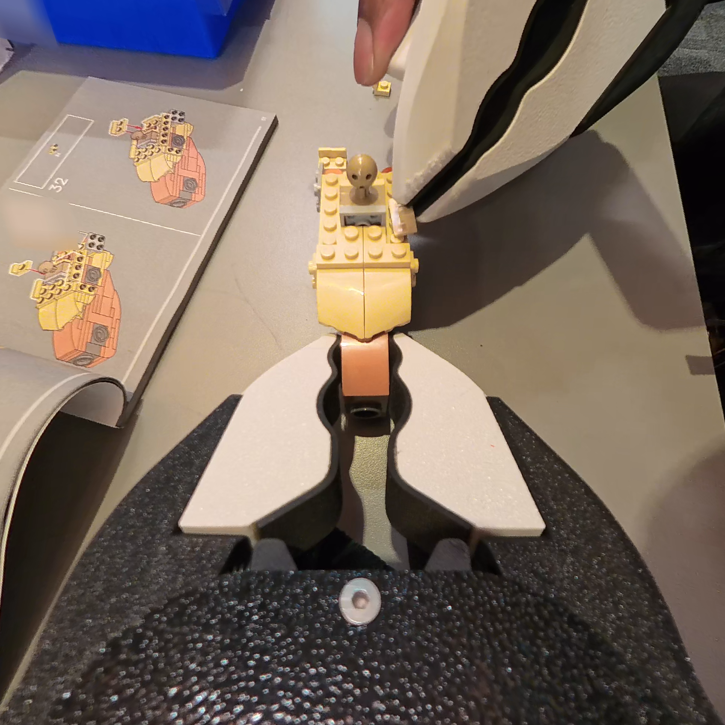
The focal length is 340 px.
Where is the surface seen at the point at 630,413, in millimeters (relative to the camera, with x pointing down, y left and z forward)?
(23, -119, 152)

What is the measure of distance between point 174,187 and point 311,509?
20.0cm

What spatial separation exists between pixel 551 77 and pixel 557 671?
137 millimetres

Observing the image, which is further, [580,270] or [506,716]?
[580,270]

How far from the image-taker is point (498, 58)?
90 millimetres

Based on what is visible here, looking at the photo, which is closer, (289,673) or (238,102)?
(289,673)

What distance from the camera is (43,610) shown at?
129 mm

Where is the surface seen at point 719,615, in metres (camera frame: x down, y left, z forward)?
(0.094, -0.133, 0.126)

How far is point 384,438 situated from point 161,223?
0.16 metres

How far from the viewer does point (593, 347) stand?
162mm

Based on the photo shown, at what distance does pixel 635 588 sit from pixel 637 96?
0.29 m

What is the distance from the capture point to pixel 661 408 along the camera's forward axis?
152 millimetres

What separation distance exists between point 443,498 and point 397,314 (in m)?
0.07

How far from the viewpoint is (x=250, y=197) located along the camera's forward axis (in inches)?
7.65

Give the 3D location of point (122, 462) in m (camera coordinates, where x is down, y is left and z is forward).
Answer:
(0.043, 0.102, 0.147)

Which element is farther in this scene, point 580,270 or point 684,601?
point 580,270

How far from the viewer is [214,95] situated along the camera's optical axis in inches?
8.72

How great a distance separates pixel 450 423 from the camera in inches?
3.33

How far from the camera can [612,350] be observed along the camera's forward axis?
0.531 ft

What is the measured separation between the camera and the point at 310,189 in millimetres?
196

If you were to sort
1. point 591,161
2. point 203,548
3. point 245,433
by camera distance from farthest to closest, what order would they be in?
1. point 591,161
2. point 245,433
3. point 203,548

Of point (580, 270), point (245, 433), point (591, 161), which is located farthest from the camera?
point (591, 161)

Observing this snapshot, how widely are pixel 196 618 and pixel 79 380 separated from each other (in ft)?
0.39
